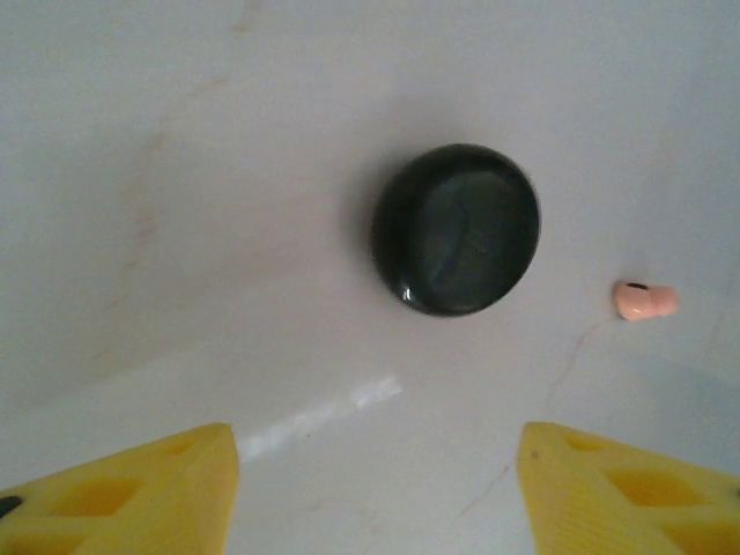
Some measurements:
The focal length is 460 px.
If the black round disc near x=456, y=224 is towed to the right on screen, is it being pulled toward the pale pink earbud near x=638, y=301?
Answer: yes
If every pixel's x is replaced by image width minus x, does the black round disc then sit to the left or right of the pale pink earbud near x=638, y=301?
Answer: right
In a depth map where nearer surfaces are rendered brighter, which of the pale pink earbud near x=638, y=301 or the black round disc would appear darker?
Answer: the pale pink earbud
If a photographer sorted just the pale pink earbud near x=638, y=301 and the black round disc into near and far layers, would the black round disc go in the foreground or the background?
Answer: the foreground
